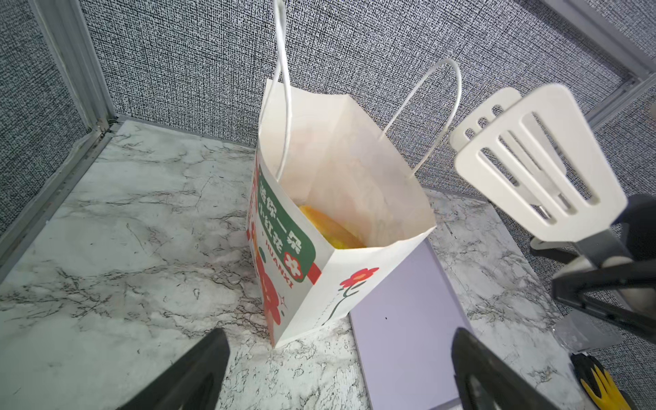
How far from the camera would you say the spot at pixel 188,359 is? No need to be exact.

Roughly 0.08 m.

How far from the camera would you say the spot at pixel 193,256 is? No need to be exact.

Roughly 0.36 m.

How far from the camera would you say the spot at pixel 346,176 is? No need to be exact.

Roughly 0.33 m.

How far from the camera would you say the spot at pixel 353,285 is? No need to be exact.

Roughly 0.23 m.

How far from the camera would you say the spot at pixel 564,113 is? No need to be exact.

Roughly 0.10 m.

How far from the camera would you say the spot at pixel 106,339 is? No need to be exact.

Roughly 0.27 m.

